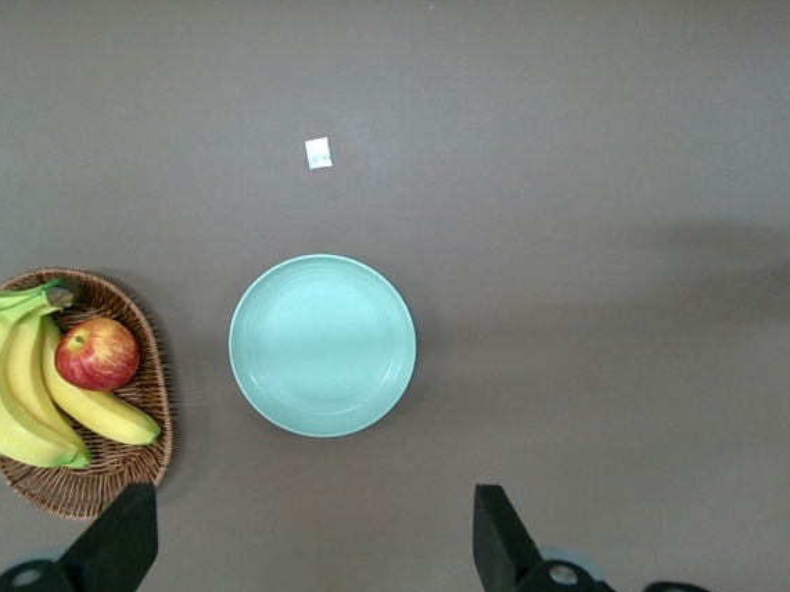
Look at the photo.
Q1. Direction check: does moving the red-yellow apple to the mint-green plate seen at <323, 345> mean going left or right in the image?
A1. right

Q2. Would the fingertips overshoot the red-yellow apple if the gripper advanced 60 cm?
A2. Yes.

